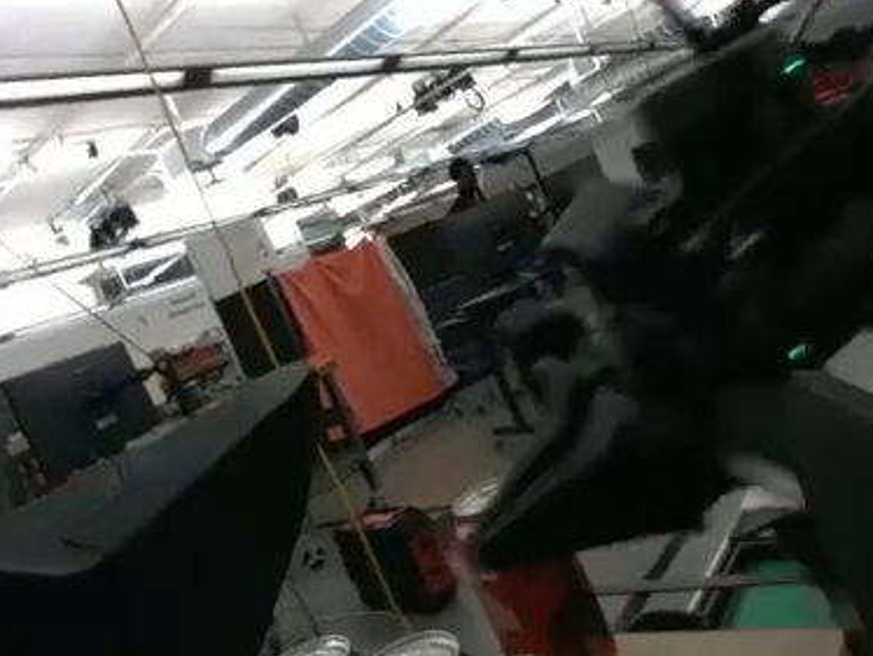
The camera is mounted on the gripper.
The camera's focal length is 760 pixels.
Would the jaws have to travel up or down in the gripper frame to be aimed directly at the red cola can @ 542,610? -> Down.
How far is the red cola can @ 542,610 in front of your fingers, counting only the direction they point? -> Approximately 23.7 cm.
